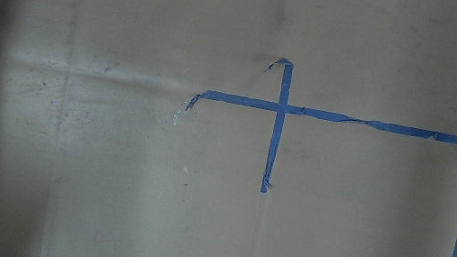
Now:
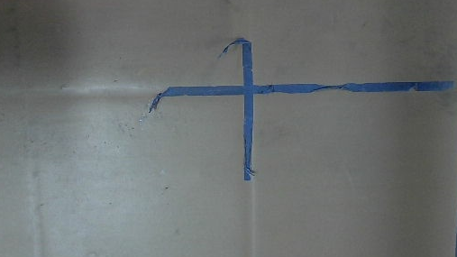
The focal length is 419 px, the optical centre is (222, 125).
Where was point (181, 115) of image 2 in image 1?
[214, 119]
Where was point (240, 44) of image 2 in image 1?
[283, 64]
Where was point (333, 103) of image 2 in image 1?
[358, 136]
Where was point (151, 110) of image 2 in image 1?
[187, 109]
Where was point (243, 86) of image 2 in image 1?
[278, 103]
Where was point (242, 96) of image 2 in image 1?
[274, 113]
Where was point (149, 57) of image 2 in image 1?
[195, 58]
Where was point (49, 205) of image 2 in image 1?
[69, 179]
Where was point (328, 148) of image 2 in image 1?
[344, 177]
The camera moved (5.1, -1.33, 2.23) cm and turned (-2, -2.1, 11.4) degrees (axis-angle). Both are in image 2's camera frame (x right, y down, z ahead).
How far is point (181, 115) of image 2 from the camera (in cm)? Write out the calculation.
In image 1: (214, 119)
Lens distortion: small
Without the rotation = (214, 119) rotated by (2, 2.1, -11.4) degrees = (227, 105)
Shift in x = 227 − 181 = 46 px
Pixels from centre = 227 − 222 = 5 px
Depth = (focal length × move right − pixels from centre × move ahead) / shift = (419 × 5.1 − 5 × 2.23) / 46 = (2136.9 − 11.15) / 46 = 2125.75 / 46 = 46.2 cm
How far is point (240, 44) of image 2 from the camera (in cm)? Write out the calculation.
In image 1: (283, 64)
Lens distortion: small
Without the rotation = (283, 64) rotated by (2, 2.1, -11.4) degrees = (284, 36)
Shift in x = 284 − 240 = 44 px
Pixels from centre = 284 − 222 = 62 px
Depth = (focal length × move right − pixels from centre × move ahead) / shift = (419 × 5.1 − 62 × 2.23) / 44 = (2136.9 − 138.26) / 44 = 1998.64 / 44 = 45.4 cm
